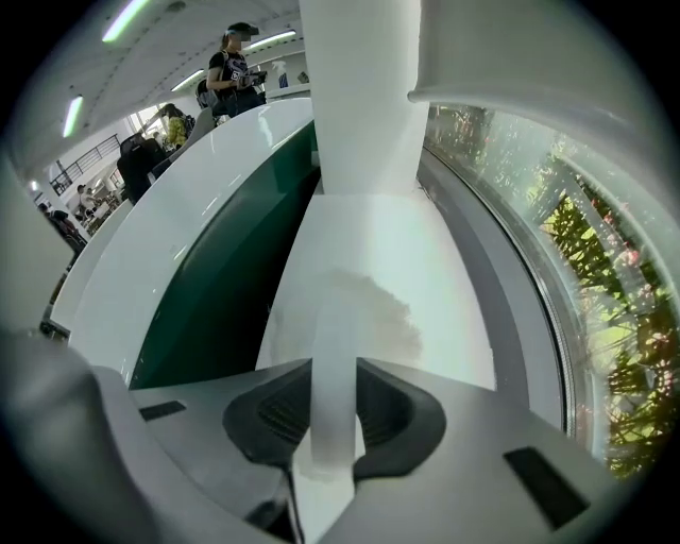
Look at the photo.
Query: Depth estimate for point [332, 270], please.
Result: 20.2 centimeters
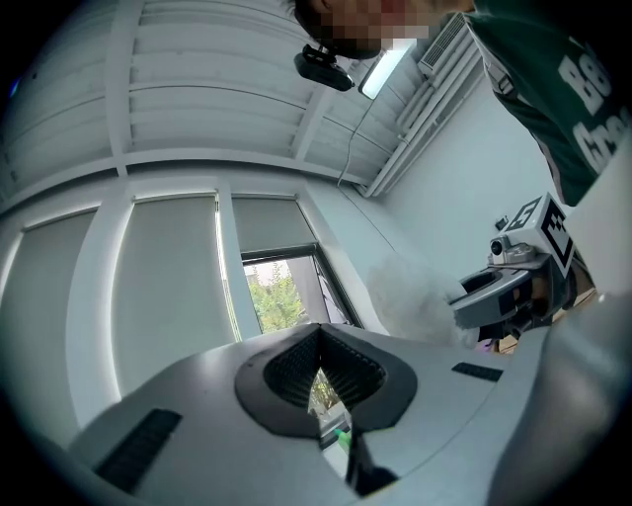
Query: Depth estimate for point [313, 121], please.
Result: 112.9 centimeters
